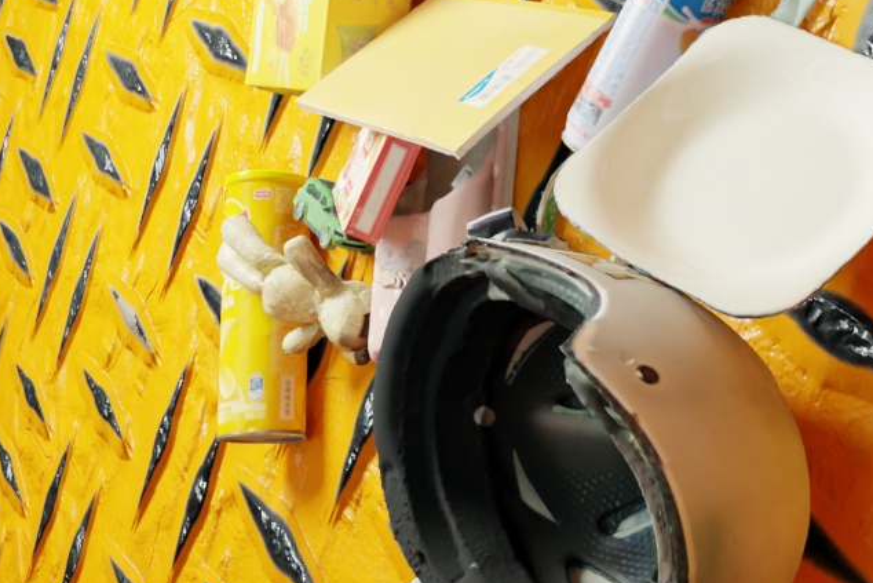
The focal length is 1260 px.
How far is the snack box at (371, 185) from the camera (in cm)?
88.9
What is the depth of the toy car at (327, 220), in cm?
97.5
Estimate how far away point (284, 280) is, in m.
0.909
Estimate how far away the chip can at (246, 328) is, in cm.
101.1
